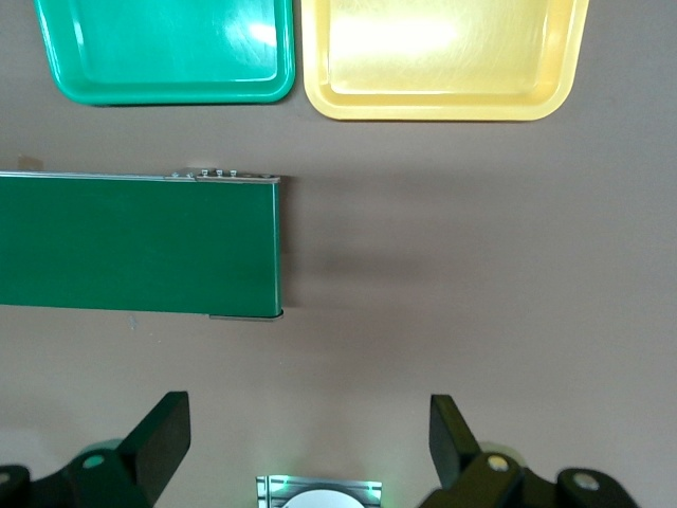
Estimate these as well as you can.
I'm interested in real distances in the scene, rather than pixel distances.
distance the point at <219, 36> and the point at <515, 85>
Roughly 31.2 cm in a straight line.

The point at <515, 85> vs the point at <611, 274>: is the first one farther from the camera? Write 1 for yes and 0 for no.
0

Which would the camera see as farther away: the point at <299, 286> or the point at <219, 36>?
The point at <299, 286> is the more distant one.

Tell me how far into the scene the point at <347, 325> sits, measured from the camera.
Roughly 53.6 cm.

